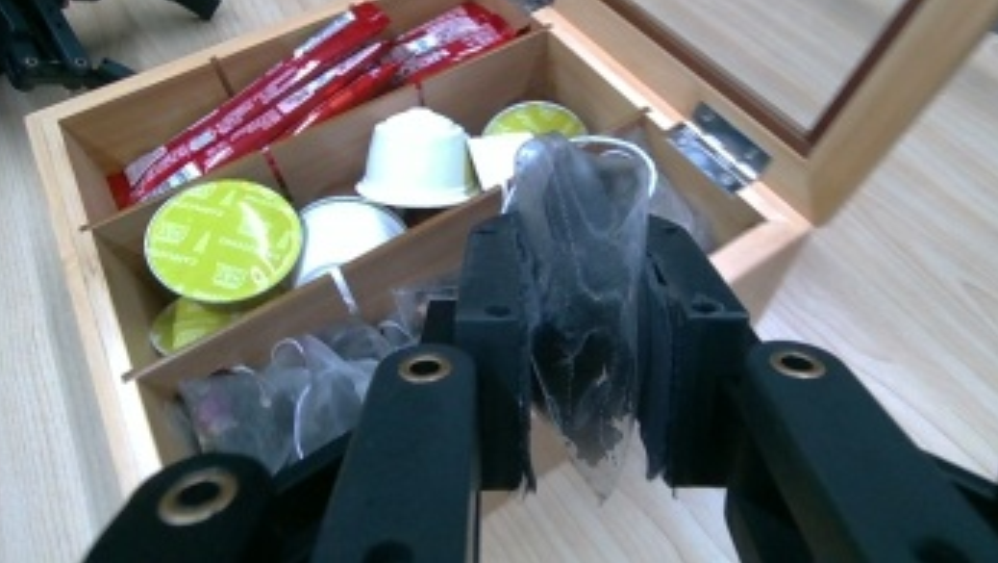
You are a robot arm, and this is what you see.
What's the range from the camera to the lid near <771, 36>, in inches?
9.4
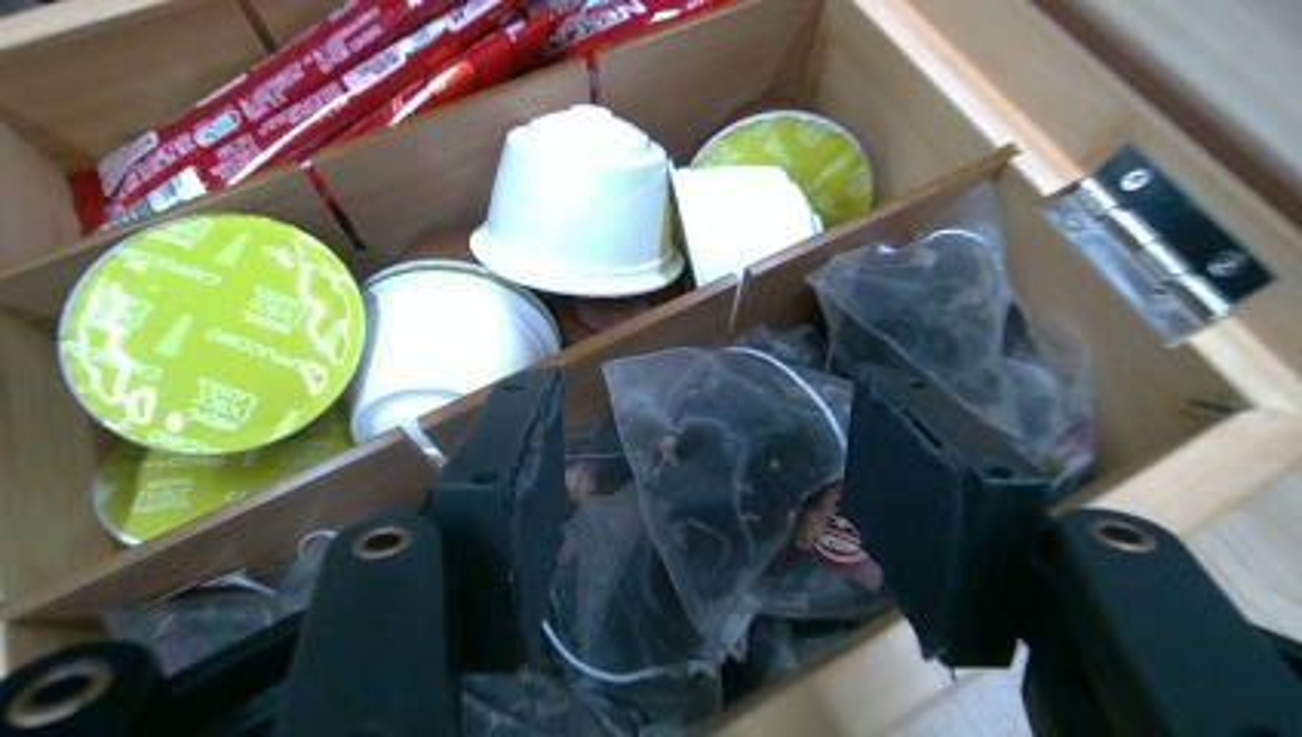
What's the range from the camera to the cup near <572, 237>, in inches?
5.8
